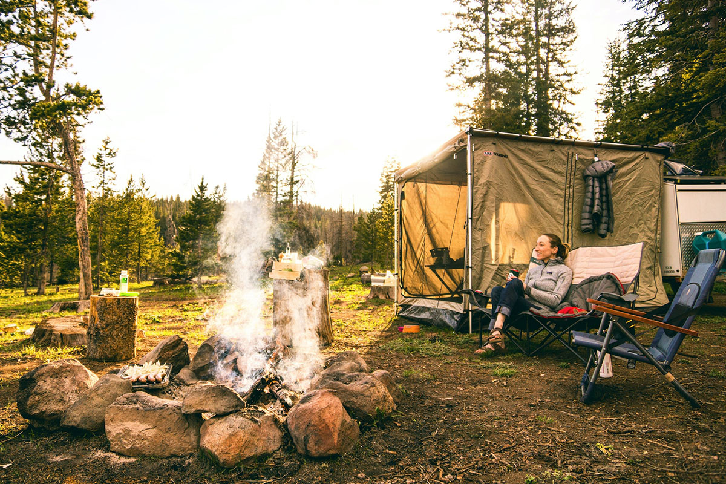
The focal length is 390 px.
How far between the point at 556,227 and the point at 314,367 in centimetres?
400

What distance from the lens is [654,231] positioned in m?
5.61

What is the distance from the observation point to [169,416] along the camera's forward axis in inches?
82.7

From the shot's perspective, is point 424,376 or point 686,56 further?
point 686,56

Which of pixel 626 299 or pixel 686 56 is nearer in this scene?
pixel 626 299

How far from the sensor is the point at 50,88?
9758mm

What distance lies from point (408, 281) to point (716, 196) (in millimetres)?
4716

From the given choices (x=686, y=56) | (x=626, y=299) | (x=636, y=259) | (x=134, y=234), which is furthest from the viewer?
(x=134, y=234)

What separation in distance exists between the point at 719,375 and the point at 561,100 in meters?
15.2

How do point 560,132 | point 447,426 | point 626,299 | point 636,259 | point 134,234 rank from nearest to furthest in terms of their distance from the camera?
point 447,426
point 626,299
point 636,259
point 560,132
point 134,234

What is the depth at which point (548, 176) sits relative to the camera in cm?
532

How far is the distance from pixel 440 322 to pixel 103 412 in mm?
4162

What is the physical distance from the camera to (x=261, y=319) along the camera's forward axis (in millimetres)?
5559

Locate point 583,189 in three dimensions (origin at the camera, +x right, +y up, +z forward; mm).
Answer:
(3089, 733, 5438)

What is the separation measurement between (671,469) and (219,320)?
214 inches

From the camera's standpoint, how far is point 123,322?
386cm

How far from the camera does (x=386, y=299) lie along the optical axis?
880cm

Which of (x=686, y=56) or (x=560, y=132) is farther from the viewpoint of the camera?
(x=560, y=132)

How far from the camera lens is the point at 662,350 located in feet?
8.57

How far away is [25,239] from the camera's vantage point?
14281 millimetres

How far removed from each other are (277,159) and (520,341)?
19917 millimetres

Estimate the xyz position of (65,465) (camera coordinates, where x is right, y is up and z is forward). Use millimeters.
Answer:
(-1465, -1099, 1909)

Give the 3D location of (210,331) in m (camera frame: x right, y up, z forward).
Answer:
(-2.08, -1.23, 5.30)
